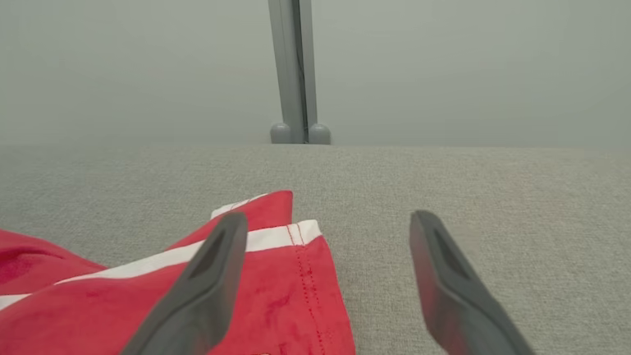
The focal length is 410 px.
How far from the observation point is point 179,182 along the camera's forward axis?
35.0 centimetres

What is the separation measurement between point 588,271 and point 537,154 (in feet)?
0.534

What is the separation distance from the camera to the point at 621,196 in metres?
0.313

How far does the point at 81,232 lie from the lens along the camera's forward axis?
0.959 feet

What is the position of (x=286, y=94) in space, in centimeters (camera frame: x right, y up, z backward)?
(-5.1, 14.7, -72.0)

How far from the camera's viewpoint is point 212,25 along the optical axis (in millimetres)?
669

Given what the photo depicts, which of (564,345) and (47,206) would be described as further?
(47,206)

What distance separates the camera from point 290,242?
0.211 meters

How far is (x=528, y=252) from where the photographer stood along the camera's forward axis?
26.0 centimetres

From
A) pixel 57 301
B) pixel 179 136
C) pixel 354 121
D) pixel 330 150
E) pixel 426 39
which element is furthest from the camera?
pixel 179 136

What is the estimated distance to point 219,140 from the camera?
780mm

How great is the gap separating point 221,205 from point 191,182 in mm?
52

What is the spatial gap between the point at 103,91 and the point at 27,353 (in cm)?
70.5

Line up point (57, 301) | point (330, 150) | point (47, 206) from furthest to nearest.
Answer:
point (330, 150) > point (47, 206) > point (57, 301)

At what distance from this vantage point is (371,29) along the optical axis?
2.085 feet

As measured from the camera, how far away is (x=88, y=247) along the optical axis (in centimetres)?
27.7

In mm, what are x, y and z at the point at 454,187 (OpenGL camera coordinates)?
(114, -8, -329)

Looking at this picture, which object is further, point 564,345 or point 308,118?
point 308,118

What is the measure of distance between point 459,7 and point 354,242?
47.9 cm

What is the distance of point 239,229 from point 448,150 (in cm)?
33.2

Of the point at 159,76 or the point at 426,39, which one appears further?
the point at 159,76

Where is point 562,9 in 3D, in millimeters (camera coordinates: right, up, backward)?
(357, 243, -579)

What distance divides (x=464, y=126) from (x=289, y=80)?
31.4 centimetres
